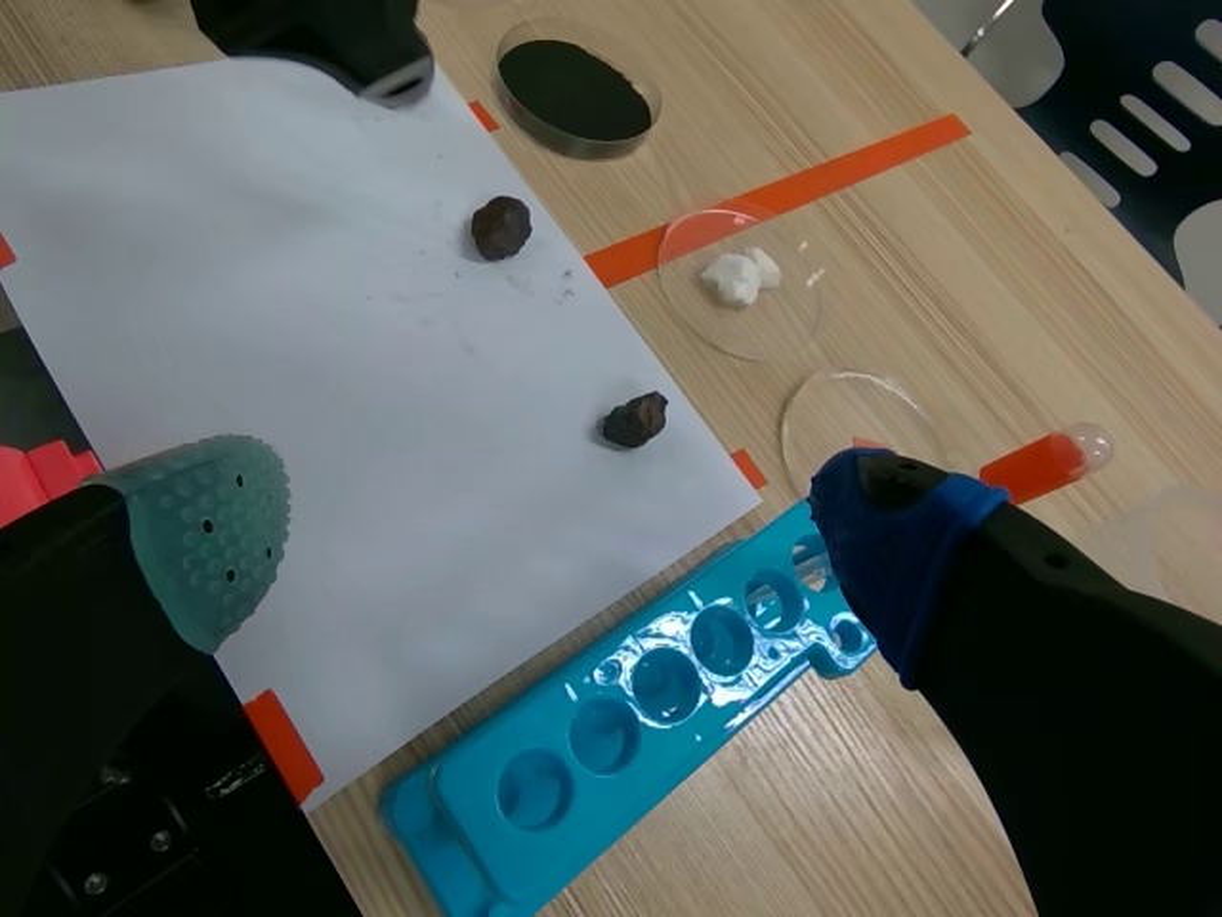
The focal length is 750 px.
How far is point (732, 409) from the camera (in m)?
0.346
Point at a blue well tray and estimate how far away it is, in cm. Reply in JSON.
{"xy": [650, 707], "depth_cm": 25.6}
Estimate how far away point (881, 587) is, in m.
0.103
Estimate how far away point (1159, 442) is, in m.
0.440
